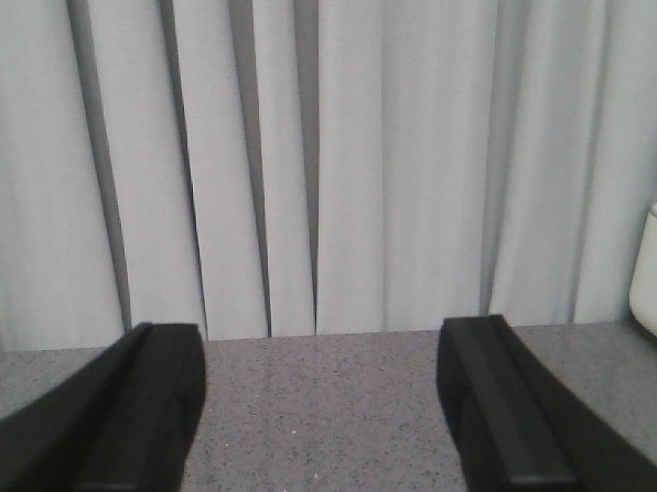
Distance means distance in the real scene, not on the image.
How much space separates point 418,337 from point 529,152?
277 mm

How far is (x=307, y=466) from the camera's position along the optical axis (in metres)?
0.522

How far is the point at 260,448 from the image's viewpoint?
543mm

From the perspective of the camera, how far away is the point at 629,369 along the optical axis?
669 millimetres

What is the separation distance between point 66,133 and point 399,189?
406mm

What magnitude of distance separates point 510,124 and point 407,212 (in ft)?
0.553

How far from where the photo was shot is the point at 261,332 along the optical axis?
2.395ft

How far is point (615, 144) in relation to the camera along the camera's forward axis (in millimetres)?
694

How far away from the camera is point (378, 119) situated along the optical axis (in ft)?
2.141

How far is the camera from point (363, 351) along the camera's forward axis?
27.71 inches

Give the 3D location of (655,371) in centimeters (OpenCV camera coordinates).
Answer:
(38.5, 14.8, 66.6)

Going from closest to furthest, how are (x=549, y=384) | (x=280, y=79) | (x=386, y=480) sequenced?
1. (x=549, y=384)
2. (x=386, y=480)
3. (x=280, y=79)

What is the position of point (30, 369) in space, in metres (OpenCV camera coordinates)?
(-0.359, 0.148, 0.668)

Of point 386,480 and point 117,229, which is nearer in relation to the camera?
point 386,480

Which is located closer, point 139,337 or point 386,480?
point 139,337

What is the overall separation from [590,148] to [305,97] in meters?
0.377

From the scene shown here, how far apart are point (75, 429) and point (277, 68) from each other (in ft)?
1.879

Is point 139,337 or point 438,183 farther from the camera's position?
point 438,183

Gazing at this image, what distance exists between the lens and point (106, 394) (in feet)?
0.282

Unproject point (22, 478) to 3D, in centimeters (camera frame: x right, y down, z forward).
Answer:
(-3.5, 2.7, 6.5)

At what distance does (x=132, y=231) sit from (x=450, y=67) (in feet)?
1.403

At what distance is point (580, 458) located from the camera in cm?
7.3

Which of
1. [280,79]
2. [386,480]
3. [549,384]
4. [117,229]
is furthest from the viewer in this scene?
[117,229]
